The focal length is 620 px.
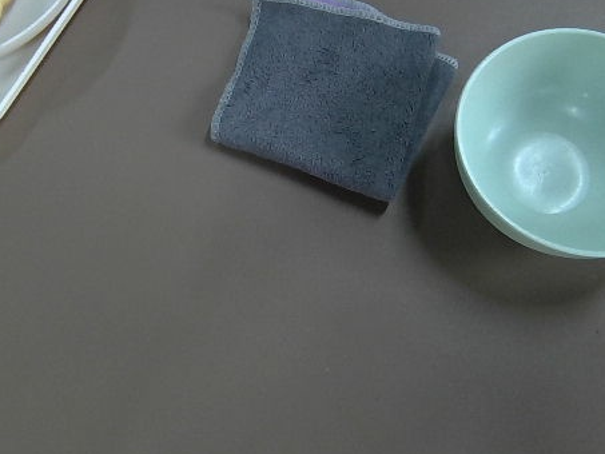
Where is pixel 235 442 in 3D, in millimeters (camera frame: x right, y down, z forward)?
(-36, 117, 340)

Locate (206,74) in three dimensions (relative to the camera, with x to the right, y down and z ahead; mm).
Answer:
(-64, -102, 406)

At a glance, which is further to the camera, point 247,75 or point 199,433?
point 247,75

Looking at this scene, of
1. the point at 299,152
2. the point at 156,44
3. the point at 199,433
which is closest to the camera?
the point at 199,433

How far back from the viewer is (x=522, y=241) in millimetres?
327

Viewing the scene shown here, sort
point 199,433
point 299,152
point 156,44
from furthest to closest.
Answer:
1. point 156,44
2. point 299,152
3. point 199,433

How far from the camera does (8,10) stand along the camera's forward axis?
1.354 ft

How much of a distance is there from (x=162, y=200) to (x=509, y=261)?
213mm

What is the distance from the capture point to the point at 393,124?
383 mm

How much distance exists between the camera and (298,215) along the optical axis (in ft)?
1.238

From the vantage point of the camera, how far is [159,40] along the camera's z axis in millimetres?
413

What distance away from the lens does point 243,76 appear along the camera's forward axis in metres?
0.394

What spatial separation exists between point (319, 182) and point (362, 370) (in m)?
0.116

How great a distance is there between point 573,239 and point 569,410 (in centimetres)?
9.4

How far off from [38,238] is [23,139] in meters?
0.068

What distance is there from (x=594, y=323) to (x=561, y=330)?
0.065 feet

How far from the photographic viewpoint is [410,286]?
0.364m

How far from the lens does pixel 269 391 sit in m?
0.348

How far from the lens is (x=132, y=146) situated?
15.41 inches

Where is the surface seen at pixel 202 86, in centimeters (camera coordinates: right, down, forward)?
(-6.6, -9.3, 40.3)

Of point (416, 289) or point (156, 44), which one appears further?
point (156, 44)

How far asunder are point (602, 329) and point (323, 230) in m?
0.170

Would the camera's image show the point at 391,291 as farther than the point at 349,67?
No
